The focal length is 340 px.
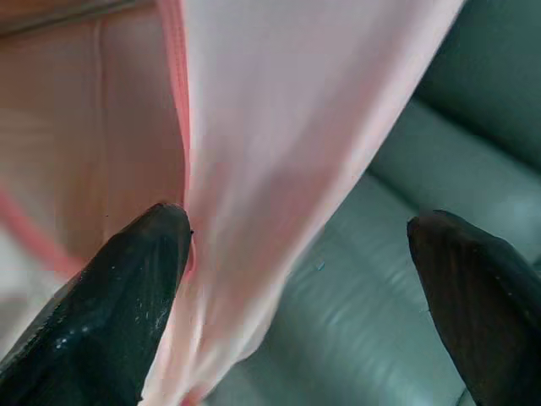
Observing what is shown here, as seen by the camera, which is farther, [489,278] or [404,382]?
[404,382]

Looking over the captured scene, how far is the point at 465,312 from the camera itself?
75 mm

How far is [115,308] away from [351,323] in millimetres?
495

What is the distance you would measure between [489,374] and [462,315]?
0.039 feet

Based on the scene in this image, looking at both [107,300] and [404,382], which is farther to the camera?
[404,382]

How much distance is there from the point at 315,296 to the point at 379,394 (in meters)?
0.15

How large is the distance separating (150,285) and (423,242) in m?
0.07

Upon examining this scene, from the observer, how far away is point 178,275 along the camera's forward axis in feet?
0.32

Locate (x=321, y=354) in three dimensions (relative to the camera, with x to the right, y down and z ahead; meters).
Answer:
(0.071, 0.221, 0.485)

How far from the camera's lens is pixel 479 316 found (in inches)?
2.77

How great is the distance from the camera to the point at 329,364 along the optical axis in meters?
0.48

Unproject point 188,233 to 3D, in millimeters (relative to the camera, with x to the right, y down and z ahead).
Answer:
(-24, 9, 97)

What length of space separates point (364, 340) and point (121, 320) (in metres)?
0.49

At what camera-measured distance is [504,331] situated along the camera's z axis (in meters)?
0.07

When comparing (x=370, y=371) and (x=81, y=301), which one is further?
(x=370, y=371)

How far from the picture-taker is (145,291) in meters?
0.07

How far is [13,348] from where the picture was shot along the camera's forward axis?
58mm

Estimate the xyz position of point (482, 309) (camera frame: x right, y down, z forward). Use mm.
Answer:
(43, 22, 69)

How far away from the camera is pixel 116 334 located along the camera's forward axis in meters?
0.06

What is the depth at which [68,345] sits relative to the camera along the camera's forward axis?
5.5 cm
